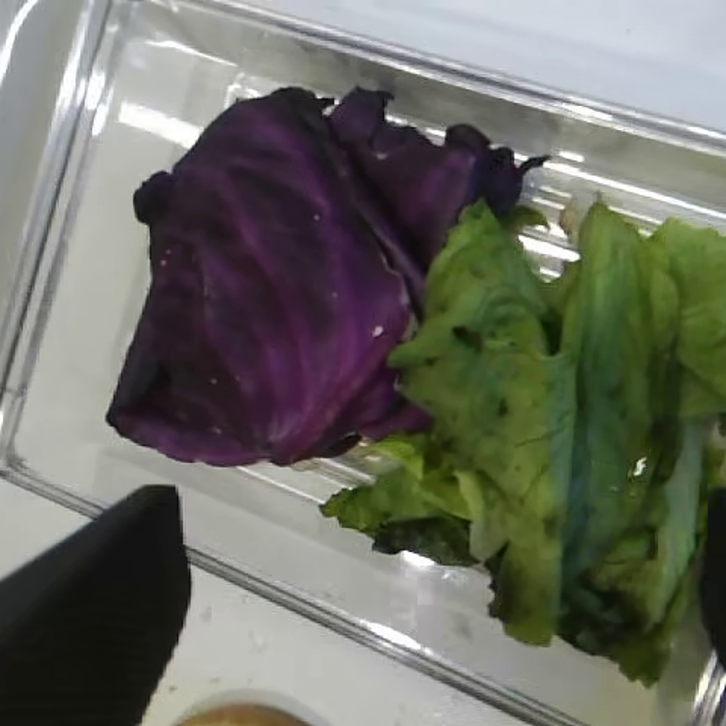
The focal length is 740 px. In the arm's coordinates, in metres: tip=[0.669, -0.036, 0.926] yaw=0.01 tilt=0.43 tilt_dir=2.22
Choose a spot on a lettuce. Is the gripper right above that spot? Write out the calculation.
Lettuce: pixel (593, 410)
Going straight down, the gripper lands at: (505, 474)
Gap right in the image ≈ 0.019 m
Gap up in the image ≈ 0.015 m
Image right, in the arm's axes = (cos(yaw), sin(yaw)) = (cos(0.01), sin(0.01)) = (1.000, 0.010)
Image up, in the arm's axes = (-sin(yaw), cos(yaw)) = (-0.010, 1.000)
Move = gap right × image right + gap up × image up = 0.019 × (1.000, 0.010) + 0.015 × (-0.010, 1.000) = (0.019, 0.015) m
Target = tip + move = (0.669, -0.036) + (0.019, 0.015) = (0.688, -0.021) m
Length of the move = √(0.019² + 0.015²) = 0.024 m
Lined up (within 0.02 m)? 0.024 ≥ 0.02, so no
